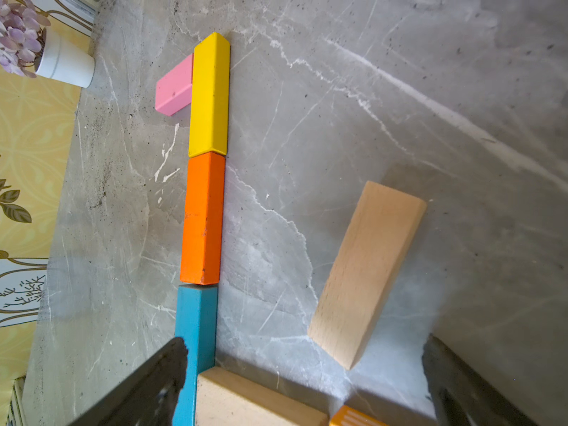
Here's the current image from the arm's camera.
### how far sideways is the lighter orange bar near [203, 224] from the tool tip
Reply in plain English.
For the lighter orange bar near [203, 224]: 70 mm left.

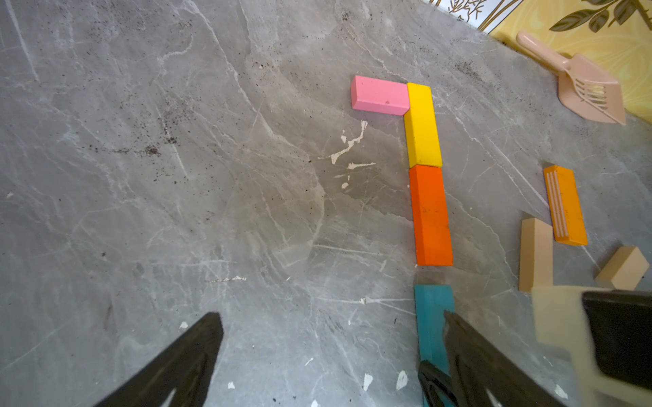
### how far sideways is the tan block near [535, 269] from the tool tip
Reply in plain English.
For the tan block near [535, 269]: 207 mm right.

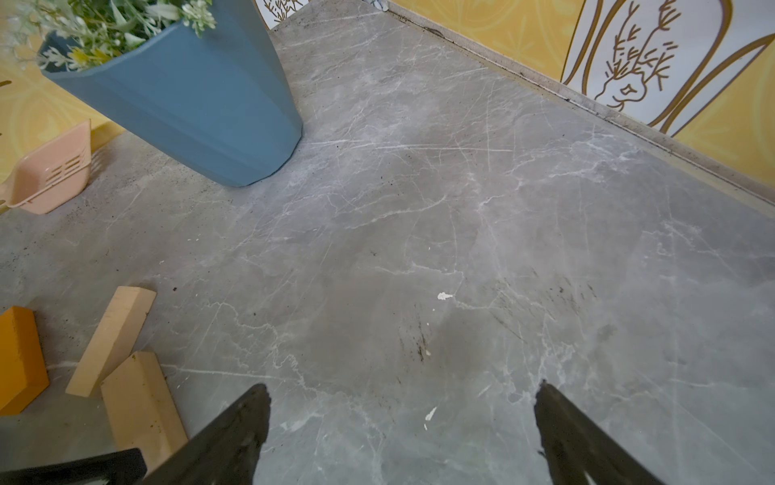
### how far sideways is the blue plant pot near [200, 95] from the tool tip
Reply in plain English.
For the blue plant pot: 130 mm left.

